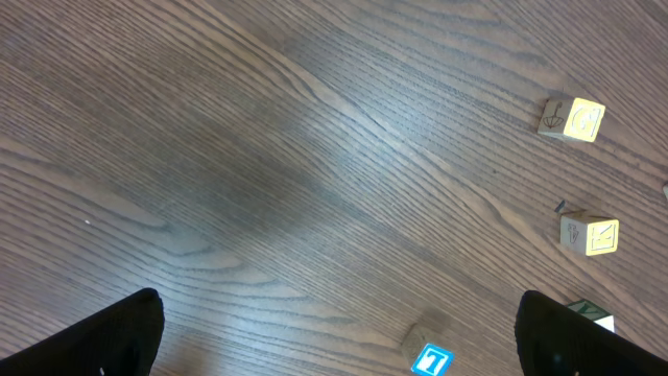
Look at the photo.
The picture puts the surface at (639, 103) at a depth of 30.7 centimeters.
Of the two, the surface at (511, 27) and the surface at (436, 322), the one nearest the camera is the surface at (511, 27).
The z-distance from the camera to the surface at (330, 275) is 30.1 centimeters.
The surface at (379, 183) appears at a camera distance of 29.0 centimeters.
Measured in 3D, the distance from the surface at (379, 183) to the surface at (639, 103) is 25.2 centimeters.
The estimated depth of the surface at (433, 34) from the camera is 27.2 centimeters.
